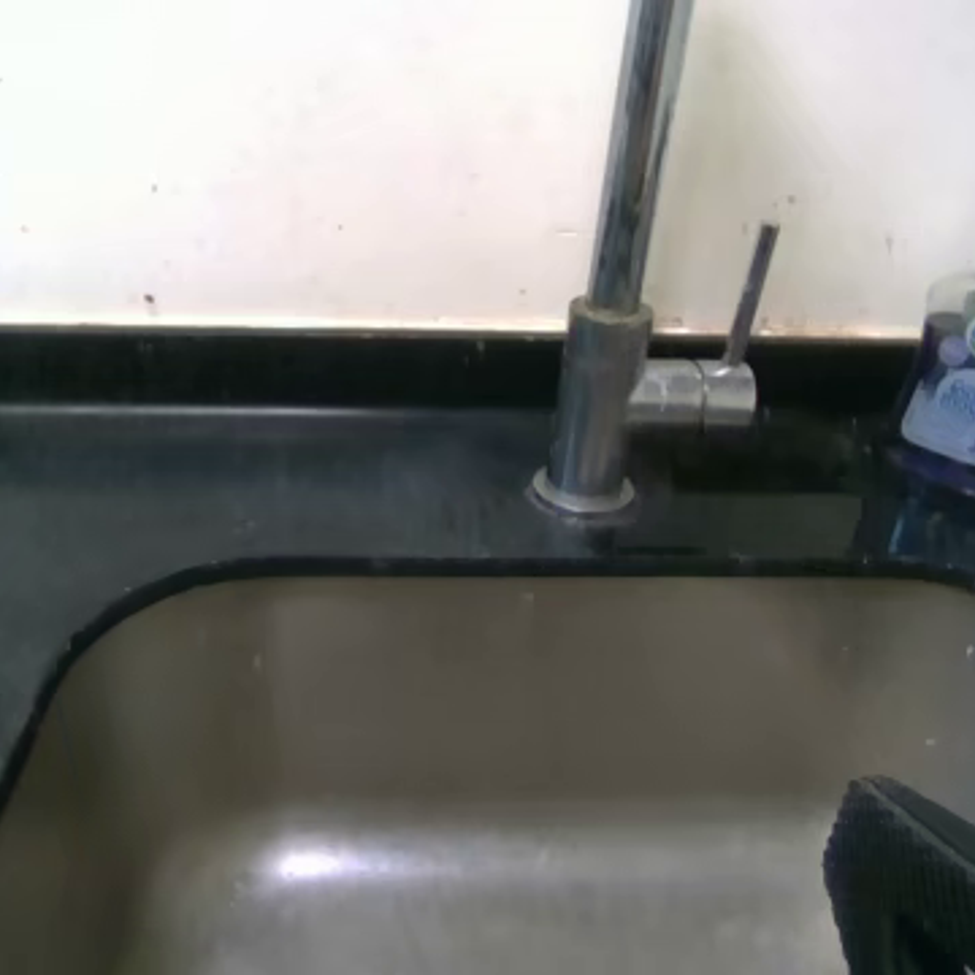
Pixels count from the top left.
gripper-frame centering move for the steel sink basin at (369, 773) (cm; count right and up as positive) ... -2.1, -26.0
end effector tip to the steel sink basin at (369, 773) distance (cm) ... 36.8
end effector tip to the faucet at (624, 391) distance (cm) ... 32.1
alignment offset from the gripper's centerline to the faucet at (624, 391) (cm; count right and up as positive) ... 9.3, -6.9
